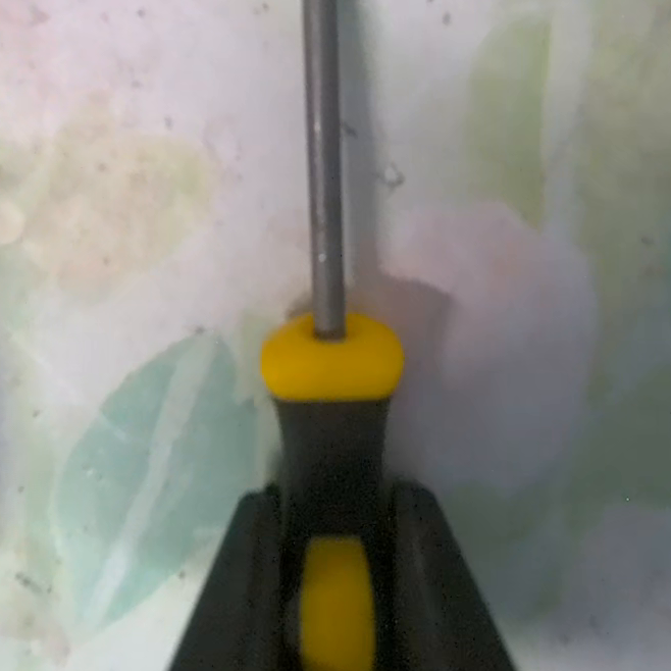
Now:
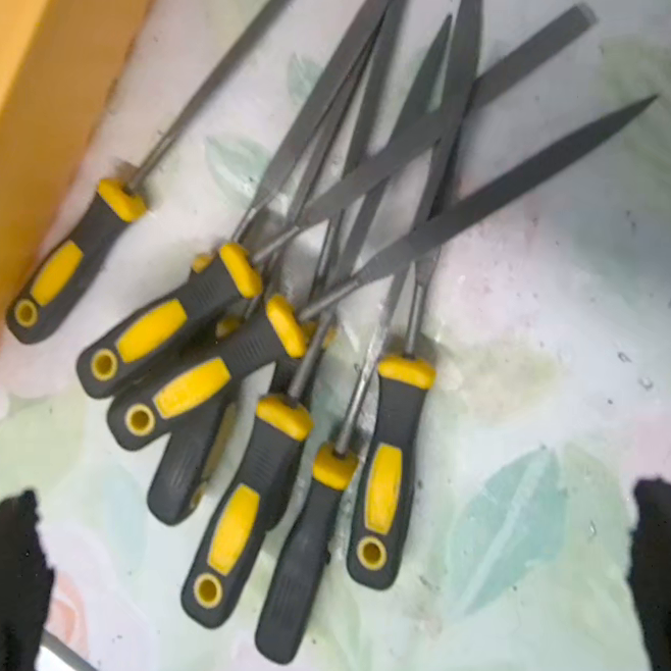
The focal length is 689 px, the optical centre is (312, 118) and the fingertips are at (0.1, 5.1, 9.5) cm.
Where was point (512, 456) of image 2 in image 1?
[144, 354]
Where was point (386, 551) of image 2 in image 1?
out of view
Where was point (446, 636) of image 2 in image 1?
[79, 659]
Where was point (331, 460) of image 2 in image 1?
out of view
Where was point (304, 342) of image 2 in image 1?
out of view
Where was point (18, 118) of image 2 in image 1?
out of view
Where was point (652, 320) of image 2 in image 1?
[394, 36]
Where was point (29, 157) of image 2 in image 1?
out of view
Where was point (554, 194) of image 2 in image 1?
out of view
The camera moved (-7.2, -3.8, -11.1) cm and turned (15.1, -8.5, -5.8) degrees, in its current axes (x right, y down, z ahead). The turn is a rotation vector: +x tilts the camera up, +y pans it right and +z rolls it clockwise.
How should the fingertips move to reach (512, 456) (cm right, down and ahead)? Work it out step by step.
Match in image 1: (144, 354)
Lens distortion: small
With the camera's turn undone = (144, 354) rotated by (-15.1, 8.5, 5.8) degrees = (200, 555)
Disparity in x = 200 - 512 = -312 px
Pixels from centre = 200 - 312 = -112 px
Depth = (focal length · move right - pixels from centre · move ahead) / disparity = (689 · (-7.2) - (-112) · (-11.1)) / (-312) = (-4960.8 - 1243.2) / (-312) = -6204 / (-312) = 19.9 cm
Right of the camera ≈ 5.8 cm
Down from the camera ≈ 9.1 cm
From the fingertips = (right, down, depth) - fingertips = (5.8, 9.1, 19.9) - (0.1, 5.1, 9.5) = (5.7, 4.0, 10.4) cm
Between the fingers? no
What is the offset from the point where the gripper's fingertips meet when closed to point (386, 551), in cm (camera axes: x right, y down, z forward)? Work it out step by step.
Match in image 1: out of view, so can't triangulate
Estimated depth ≈ 19.3 cm
Right of the camera ≈ 2.1 cm
Down from the camera ≈ 11.3 cm
From the fingertips = (right, down, depth) - fingertips = (2.1, 11.3, 19.3) - (0.1, 5.1, 9.5) = (2.0, 6.2, 9.8) cm
Between the fingers? no
